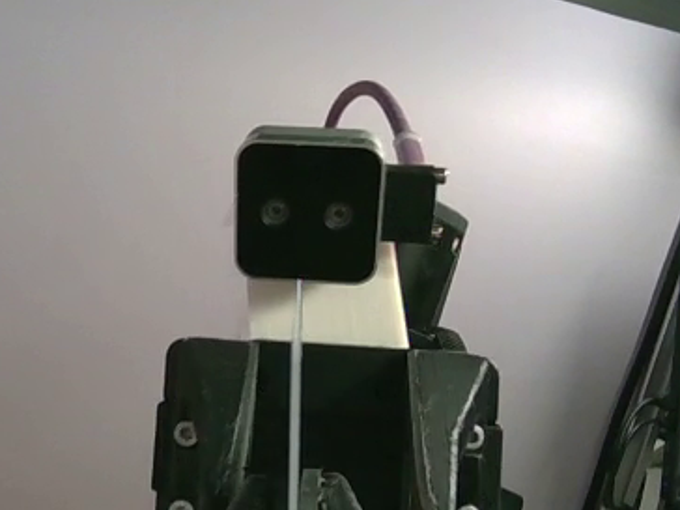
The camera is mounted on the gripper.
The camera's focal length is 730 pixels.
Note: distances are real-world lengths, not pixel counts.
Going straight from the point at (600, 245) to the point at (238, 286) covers 39 cm.
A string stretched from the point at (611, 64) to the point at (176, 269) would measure 52 cm.
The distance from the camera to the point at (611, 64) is 79 cm.
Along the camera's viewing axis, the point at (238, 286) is 81 cm out.
